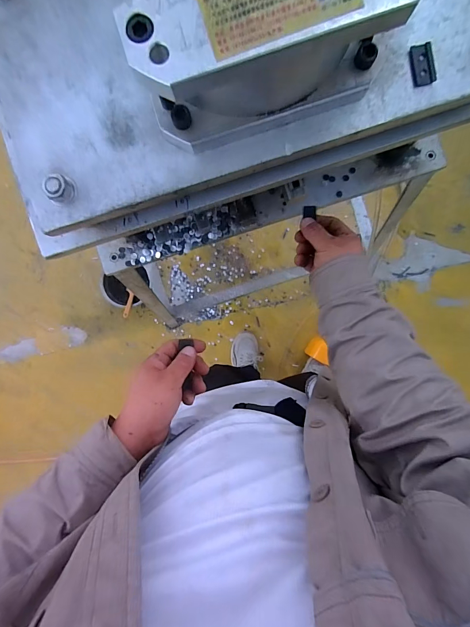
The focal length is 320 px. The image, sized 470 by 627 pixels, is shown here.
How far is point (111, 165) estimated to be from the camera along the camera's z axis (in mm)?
323

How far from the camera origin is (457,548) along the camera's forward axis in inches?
7.63

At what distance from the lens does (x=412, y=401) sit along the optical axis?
32.2 centimetres

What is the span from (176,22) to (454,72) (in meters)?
0.27

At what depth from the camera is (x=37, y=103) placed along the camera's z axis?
1.062 feet

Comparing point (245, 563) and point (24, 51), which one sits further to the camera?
point (24, 51)

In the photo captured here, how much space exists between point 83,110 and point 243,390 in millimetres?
399

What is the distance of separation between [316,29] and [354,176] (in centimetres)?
34.9

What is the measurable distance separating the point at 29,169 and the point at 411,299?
1.39 m

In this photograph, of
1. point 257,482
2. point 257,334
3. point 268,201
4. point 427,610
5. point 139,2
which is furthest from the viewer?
point 257,334

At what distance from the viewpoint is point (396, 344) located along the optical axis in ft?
1.16

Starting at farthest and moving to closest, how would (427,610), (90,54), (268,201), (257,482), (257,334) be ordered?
(257,334), (268,201), (90,54), (257,482), (427,610)

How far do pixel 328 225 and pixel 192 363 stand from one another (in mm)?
266

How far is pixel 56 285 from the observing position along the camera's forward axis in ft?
4.53

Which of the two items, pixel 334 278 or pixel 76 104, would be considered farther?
pixel 334 278

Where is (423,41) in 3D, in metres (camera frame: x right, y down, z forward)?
(0.179, -0.258, 0.307)

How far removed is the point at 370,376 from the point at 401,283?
1.11 m

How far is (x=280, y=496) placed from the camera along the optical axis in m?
0.27

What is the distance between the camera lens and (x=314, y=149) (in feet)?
1.06

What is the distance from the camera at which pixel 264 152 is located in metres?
0.32

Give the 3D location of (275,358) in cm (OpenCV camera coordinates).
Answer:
(17.0, 18.6, 135.5)

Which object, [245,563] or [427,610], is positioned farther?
[245,563]

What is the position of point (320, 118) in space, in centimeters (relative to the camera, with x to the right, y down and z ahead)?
(8.4, -19.3, 31.9)
